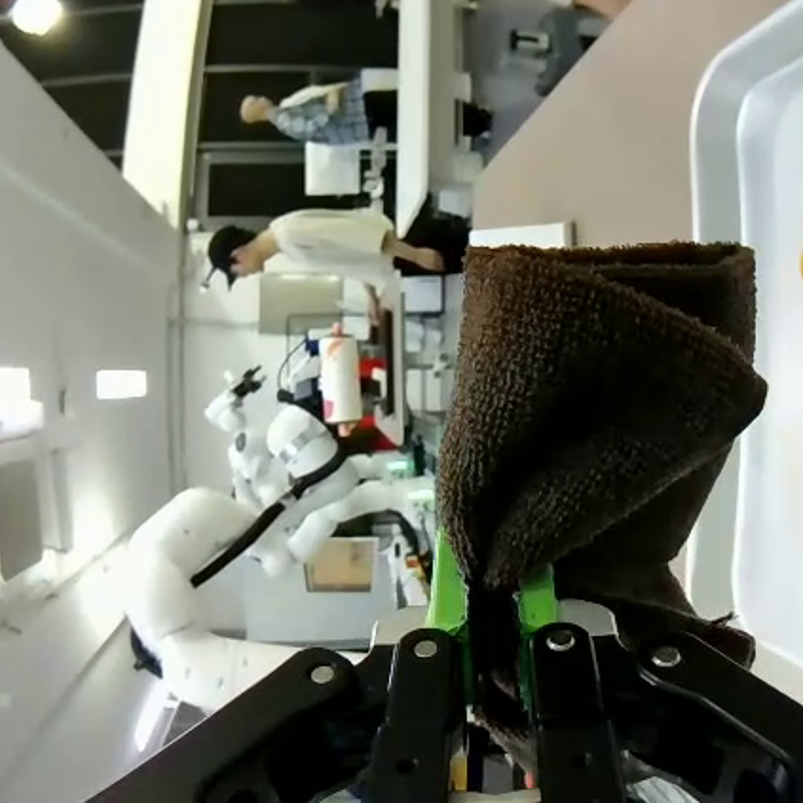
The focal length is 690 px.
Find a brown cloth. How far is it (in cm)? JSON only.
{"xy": [608, 390], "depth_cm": 12.6}
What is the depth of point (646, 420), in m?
0.13
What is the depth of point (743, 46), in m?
0.34
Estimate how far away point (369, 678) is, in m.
0.10
